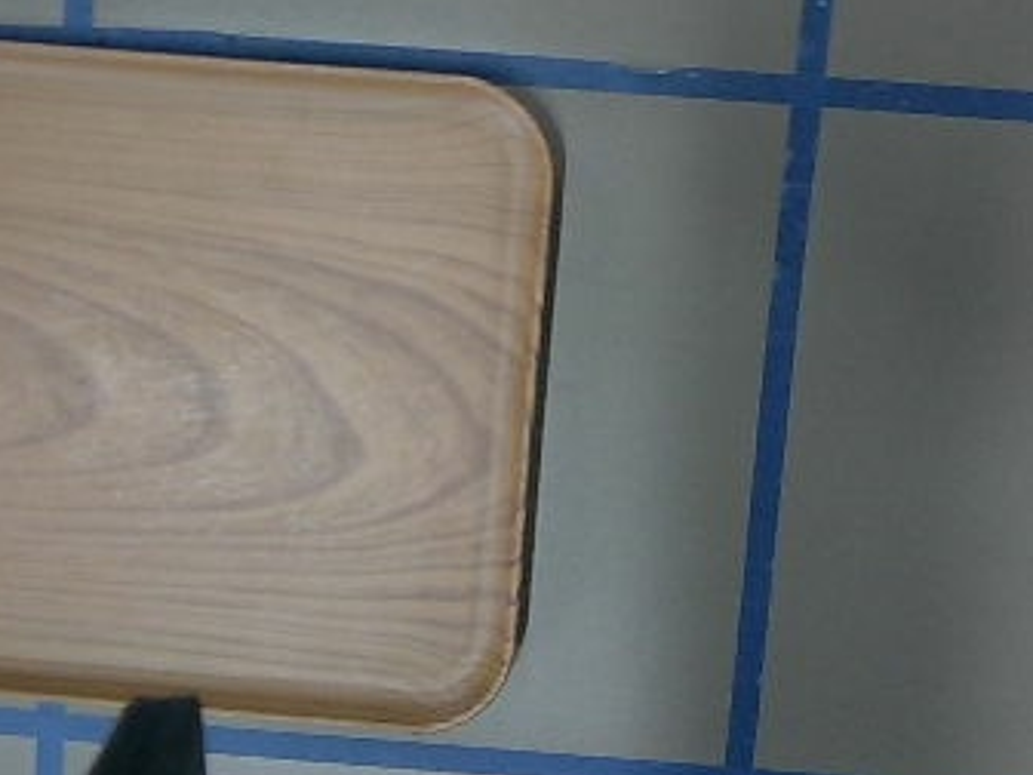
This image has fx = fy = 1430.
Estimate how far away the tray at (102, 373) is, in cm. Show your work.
Actual size ≈ 21.9 cm
Edges: (50, 692), (99, 51)
Size in the image = √((99 − 50)² + (692 − 51)²) = 643 px
Distance from the camera = focal length × actual size / size in the image = 1430 × 21.9 / 643 = 48.7 cm
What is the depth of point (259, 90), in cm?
46.8
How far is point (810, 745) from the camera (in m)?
0.484
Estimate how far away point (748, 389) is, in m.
0.474
